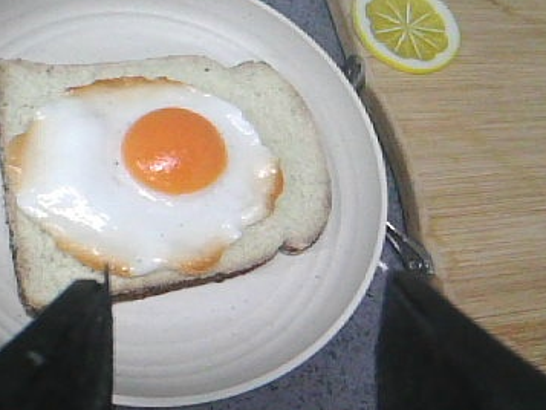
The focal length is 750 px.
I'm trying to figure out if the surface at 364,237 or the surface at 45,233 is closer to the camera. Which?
the surface at 45,233

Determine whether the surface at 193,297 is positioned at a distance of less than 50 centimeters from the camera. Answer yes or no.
yes

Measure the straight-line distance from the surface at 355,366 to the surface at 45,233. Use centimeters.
~13.3 centimeters

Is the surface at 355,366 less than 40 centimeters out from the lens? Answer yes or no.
yes

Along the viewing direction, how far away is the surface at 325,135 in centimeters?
~33.8 centimeters

